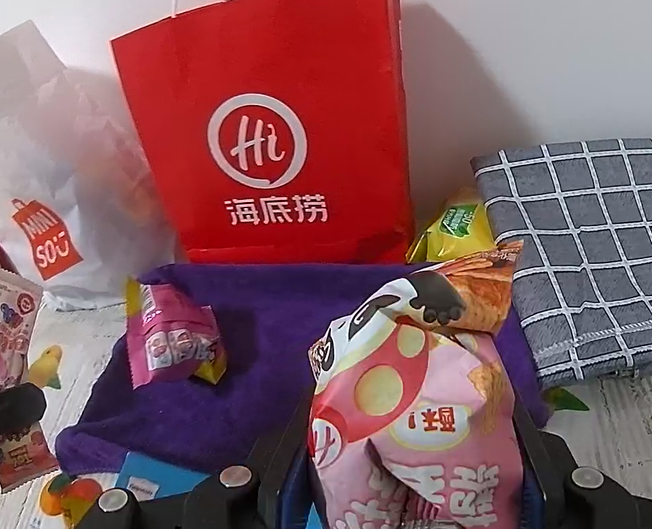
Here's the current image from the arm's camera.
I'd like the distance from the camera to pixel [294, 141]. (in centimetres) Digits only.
32.0
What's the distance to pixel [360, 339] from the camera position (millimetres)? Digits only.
91
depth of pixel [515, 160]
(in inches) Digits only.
14.3
